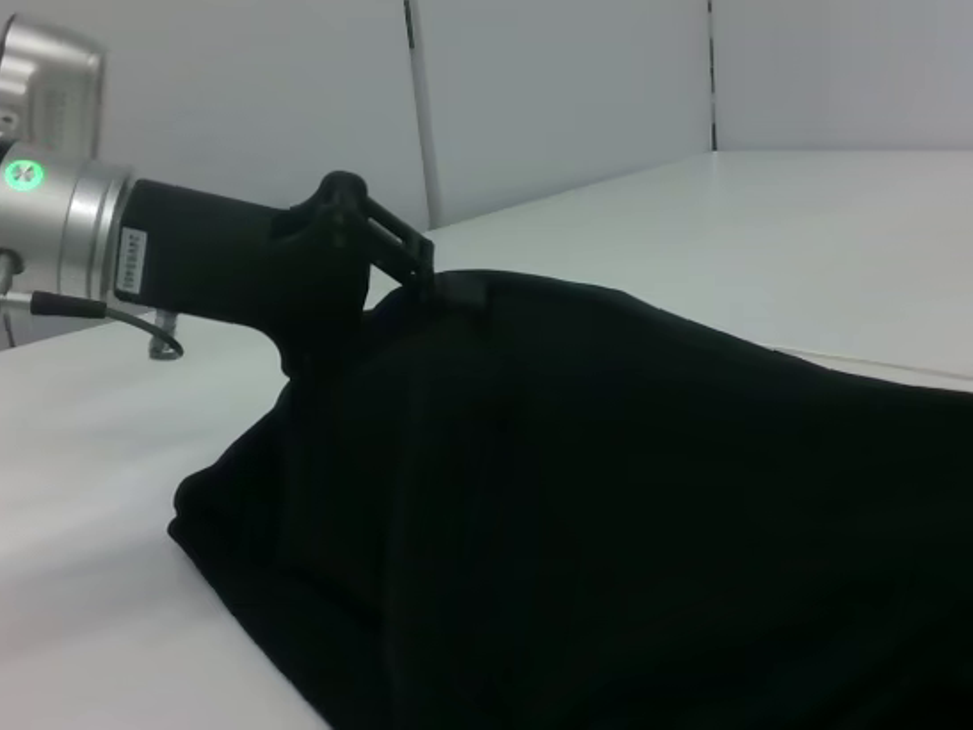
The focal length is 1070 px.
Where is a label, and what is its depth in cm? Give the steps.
Position in the image: (132, 241)
Endpoints: (127, 292), (134, 230)
Size in pixels = sqrt((134 - 127)^2 + (292 - 230)^2) = 62 px
Physical size: about 2.3 cm
Distance from the camera = focal length * physical size / size in pixels = 1070 * 2.3 / 62 = 39.7 cm
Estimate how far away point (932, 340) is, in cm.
54.5
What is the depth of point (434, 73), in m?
1.039
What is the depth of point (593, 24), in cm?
112.8
